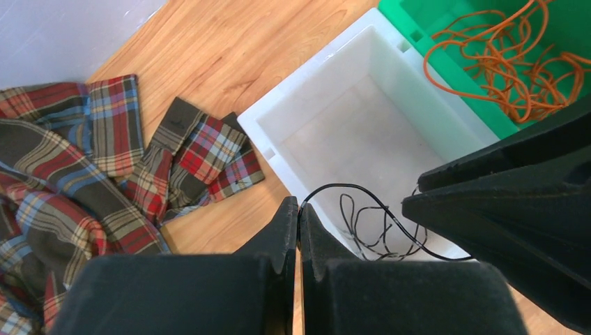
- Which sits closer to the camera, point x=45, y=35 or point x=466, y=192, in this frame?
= point x=466, y=192
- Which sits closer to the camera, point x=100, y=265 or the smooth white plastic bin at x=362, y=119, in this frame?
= point x=100, y=265
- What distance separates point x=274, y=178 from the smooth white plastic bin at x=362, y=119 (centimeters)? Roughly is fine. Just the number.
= 10
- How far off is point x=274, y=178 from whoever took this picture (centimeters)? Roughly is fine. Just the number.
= 28
